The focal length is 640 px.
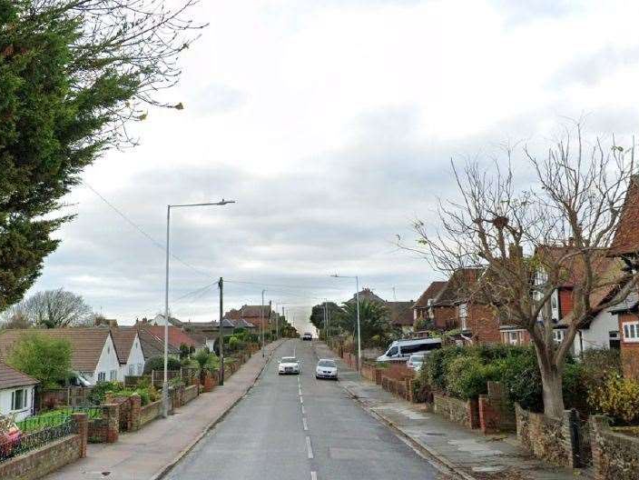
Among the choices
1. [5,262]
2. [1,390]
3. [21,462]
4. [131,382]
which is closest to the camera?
[5,262]

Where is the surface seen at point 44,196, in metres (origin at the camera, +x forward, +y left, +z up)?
(9.03, 3.89, 0.61)

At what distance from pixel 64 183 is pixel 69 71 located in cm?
167

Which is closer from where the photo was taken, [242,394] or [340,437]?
[340,437]

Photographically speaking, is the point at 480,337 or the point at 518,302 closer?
the point at 518,302

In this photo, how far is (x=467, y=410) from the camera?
23.1 metres

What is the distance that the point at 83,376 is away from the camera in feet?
147

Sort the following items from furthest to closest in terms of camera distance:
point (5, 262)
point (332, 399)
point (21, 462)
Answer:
1. point (332, 399)
2. point (21, 462)
3. point (5, 262)

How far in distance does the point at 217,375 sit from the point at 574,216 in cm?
4036

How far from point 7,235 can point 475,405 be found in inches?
714

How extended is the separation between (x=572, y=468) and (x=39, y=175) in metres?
12.5

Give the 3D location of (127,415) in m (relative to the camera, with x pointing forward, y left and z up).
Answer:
(23.15, 6.96, -6.37)

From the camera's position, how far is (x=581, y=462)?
558 inches

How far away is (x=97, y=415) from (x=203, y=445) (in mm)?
4703

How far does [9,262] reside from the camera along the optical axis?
8.60 metres

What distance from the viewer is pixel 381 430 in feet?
78.5

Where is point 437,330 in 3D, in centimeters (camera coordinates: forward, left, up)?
(6616, -1210, -930)

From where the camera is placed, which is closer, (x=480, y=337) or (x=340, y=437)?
(x=340, y=437)

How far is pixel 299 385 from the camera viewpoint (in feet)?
154

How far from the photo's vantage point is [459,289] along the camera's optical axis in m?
16.6

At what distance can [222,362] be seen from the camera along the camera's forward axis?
49.0 m

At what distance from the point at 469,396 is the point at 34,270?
17.1m

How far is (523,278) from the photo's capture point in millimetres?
15329
